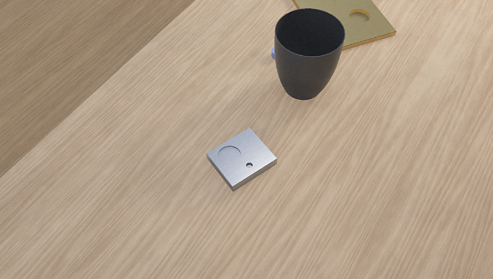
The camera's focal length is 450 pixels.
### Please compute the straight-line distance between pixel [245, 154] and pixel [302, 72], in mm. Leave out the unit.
130

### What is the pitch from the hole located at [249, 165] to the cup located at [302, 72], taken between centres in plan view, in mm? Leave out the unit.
166

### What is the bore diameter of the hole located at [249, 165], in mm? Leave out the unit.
9

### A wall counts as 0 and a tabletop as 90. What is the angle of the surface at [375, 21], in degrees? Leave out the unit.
90

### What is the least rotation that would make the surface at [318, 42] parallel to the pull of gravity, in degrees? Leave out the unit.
7

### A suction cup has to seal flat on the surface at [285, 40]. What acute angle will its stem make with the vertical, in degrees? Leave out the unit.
84

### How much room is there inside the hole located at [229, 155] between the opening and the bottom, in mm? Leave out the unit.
3

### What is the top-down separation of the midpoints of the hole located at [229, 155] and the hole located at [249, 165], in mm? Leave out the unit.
30

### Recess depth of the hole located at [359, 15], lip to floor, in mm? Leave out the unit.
7

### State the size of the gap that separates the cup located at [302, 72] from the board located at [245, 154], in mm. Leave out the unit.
80

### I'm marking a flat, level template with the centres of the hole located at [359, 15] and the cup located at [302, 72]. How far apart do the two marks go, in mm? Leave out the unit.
176

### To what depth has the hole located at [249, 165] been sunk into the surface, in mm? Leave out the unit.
7

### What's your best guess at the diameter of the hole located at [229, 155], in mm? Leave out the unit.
31

